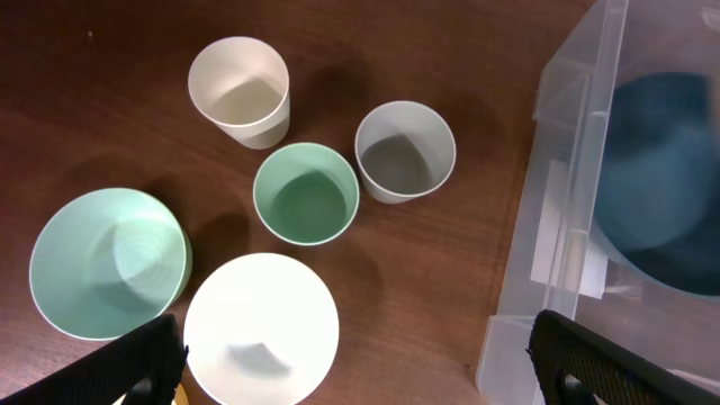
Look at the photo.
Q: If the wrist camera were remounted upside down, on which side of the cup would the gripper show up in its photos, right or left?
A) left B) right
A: A
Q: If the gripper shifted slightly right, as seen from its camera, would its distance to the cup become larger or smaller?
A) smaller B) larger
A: B
